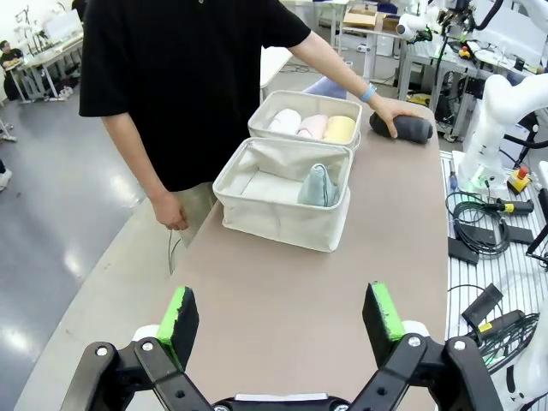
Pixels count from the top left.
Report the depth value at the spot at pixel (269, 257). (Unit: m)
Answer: 0.679 m
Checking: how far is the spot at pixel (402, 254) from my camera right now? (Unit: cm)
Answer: 66.3 cm
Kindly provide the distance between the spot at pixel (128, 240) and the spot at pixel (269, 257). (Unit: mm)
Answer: 1504 mm
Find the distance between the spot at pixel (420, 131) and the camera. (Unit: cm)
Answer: 89.1 cm
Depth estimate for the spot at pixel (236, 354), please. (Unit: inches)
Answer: 21.1 in
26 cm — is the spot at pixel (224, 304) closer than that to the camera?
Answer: No
